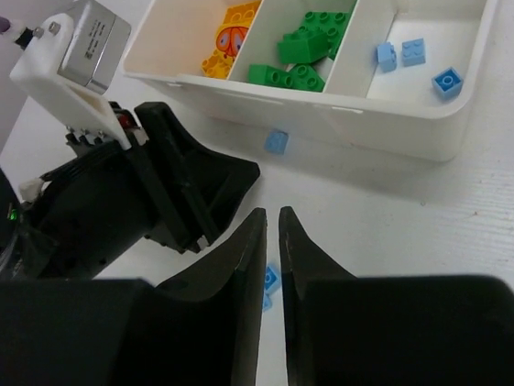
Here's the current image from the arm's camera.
Q1. Which way, right or left, would the tiny light blue brick at 413,49 travel in the picture if someone kicked it straight away from the green brick at 307,46?
A1. right

Q2. The arm must reach the tiny light blue brick at 413,49, starting from the green brick at 307,46; which direction across the image is that, right or left?
A2. right

